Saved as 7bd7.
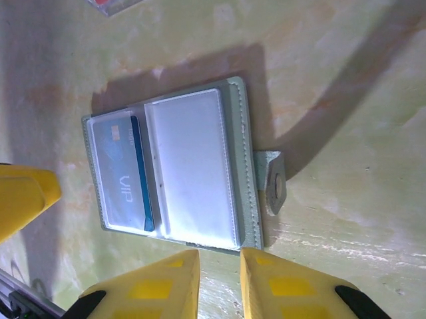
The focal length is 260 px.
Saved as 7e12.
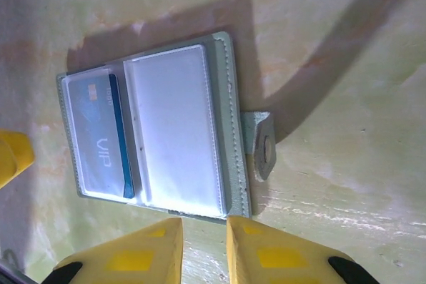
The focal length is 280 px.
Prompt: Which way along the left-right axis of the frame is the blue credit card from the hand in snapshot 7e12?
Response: left

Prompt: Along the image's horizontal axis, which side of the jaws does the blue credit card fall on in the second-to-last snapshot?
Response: left

